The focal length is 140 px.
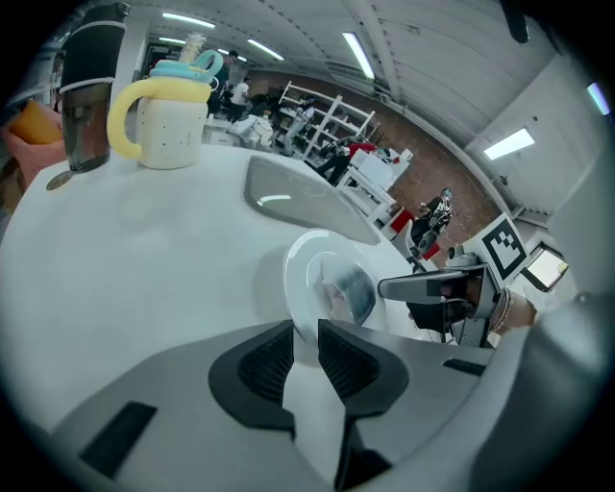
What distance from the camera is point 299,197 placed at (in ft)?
0.985

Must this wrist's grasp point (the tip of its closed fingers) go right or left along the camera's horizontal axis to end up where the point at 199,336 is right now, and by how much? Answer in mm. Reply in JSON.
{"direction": "left", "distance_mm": 89}

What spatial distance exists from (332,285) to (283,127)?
438.2 centimetres

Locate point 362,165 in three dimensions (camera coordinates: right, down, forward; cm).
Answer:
(60.5, -91.1, 140.8)

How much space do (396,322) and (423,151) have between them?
12.441 feet

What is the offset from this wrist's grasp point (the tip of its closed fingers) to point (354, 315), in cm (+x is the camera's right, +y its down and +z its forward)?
(4.3, 2.0, 3.7)

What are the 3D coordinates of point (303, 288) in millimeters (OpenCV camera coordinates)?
(-4, 39, 140)

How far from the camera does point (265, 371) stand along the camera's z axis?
0.225ft

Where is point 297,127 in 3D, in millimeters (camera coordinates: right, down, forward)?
(-225, -2748, 2716)

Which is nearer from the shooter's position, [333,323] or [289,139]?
[333,323]

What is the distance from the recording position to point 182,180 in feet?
0.543

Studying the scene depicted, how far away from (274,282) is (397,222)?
330.6cm

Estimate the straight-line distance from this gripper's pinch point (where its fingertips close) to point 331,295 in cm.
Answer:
4.5

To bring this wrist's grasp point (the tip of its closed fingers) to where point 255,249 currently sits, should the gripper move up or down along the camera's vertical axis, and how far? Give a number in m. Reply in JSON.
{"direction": "up", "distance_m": 0.053}

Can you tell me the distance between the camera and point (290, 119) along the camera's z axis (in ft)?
9.673

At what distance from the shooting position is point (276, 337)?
8.1cm

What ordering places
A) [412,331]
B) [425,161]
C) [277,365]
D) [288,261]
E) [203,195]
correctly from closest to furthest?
[277,365] → [288,261] → [203,195] → [412,331] → [425,161]

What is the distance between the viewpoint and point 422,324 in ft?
0.493

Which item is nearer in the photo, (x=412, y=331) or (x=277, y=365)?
(x=277, y=365)

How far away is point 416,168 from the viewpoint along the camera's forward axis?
2.465 metres

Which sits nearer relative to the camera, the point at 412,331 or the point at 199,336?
the point at 199,336

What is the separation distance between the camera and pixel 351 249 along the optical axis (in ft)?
0.619

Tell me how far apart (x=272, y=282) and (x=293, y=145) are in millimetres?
3709

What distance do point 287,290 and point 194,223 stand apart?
130 millimetres

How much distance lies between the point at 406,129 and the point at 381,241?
371.0 cm

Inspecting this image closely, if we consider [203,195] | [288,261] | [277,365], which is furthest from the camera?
[203,195]

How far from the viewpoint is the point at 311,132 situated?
109.33 inches
